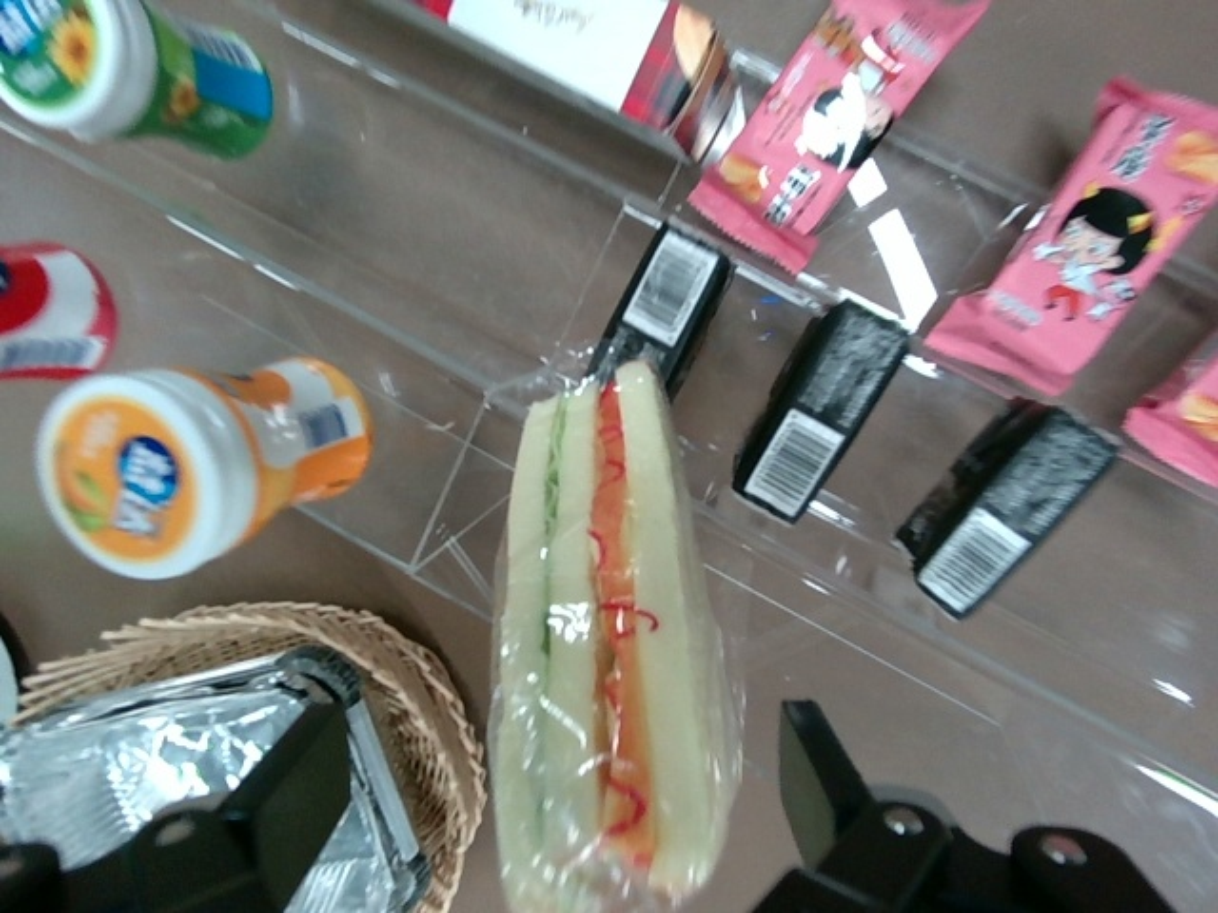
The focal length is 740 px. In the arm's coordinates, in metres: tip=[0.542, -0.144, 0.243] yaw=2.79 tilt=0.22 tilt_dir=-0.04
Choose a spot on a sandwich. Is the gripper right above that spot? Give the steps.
Sandwich: pixel (606, 638)
Where the gripper would land: (598, 655)
Gap right in the picture ≈ 0.000 m
Gap up in the picture ≈ 0.002 m
Picture right, in the arm's axes = (cos(yaw), sin(yaw)) = (cos(2.79), sin(2.79)) = (-0.939, 0.344)
Picture up, in the arm's axes = (-sin(yaw), cos(yaw)) = (-0.344, -0.939)
Move = gap right × picture right + gap up × picture up = 0.000 × (-0.939, 0.344) + 0.002 × (-0.344, -0.939) = (-0.001, -0.002) m
Target = tip + move = (0.542, -0.144) + (-0.001, -0.002) = (0.541, -0.146) m
Distance to move = √((-0.001)² + (-0.002)²) = 0.002 m
Lined up (within 0.02 m)? 0.002 < 0.02, so yes
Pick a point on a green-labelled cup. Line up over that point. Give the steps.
Green-labelled cup: pixel (143, 78)
Where the gripper would land: (598, 655)
Gap right in the picture ≈ -0.167 m
Gap up in the picture ≈ 0.163 m
Picture right, in the arm's axes = (cos(yaw), sin(yaw)) = (cos(2.79), sin(2.79)) = (-0.939, 0.344)
Picture up, in the arm's axes = (-sin(yaw), cos(yaw)) = (-0.344, -0.939)
Move = gap right × picture right + gap up × picture up = -0.167 × (-0.939, 0.344) + 0.163 × (-0.344, -0.939) = (0.101, -0.211) m
Target = tip + move = (0.542, -0.144) + (0.101, -0.211) = (0.643, -0.355) m
Distance to move = √(0.101² + (-0.211)²) = 0.234 m
Lined up before moving (within 0.02 m)? 0.234 ≥ 0.02, so no
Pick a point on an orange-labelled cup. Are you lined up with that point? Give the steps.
Orange-labelled cup: pixel (200, 466)
Where the gripper would land: (598, 655)
Gap right in the picture ≈ -0.101 m
Gap up in the picture ≈ 0.046 m
Picture right, in the arm's axes = (cos(yaw), sin(yaw)) = (cos(2.79), sin(2.79)) = (-0.939, 0.344)
Picture up, in the arm's axes = (-sin(yaw), cos(yaw)) = (-0.344, -0.939)
Move = gap right × picture right + gap up × picture up = -0.101 × (-0.939, 0.344) + 0.046 × (-0.344, -0.939) = (0.079, -0.078) m
Target = tip + move = (0.542, -0.144) + (0.079, -0.078) = (0.621, -0.222) m
Distance to move = √(0.079² + (-0.078)²) = 0.111 m
Lined up (within 0.02 m)? 0.111 ≥ 0.02, so no
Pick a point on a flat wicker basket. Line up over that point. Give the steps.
Flat wicker basket: pixel (410, 723)
Where the gripper would land: (598, 655)
Gap right in the picture ≈ -0.154 m
Gap up in the picture ≈ -0.140 m
Picture right, in the arm's axes = (cos(yaw), sin(yaw)) = (cos(2.79), sin(2.79)) = (-0.939, 0.344)
Picture up, in the arm's axes = (-sin(yaw), cos(yaw)) = (-0.344, -0.939)
Move = gap right × picture right + gap up × picture up = -0.154 × (-0.939, 0.344) + (-0.140) × (-0.344, -0.939) = (0.193, 0.078) m
Target = tip + move = (0.542, -0.144) + (0.193, 0.078) = (0.735, -0.066) m
Distance to move = √(0.193² + 0.078²) = 0.208 m
Lined up before moving (within 0.02 m)? 0.208 ≥ 0.02, so no
